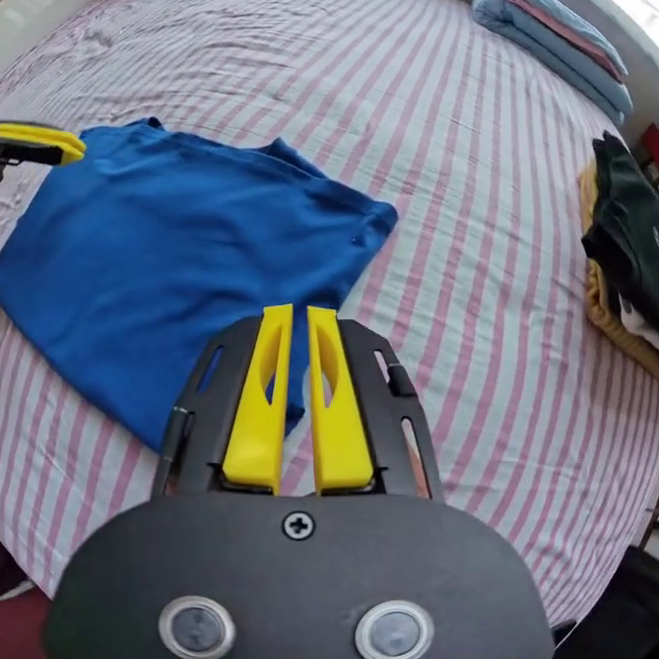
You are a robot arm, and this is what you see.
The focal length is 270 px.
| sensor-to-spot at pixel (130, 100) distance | 278 mm |
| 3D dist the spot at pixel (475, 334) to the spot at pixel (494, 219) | 144 mm |
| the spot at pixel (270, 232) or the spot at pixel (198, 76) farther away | the spot at pixel (198, 76) |
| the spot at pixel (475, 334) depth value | 246 mm |
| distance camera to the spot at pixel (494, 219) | 275 mm |
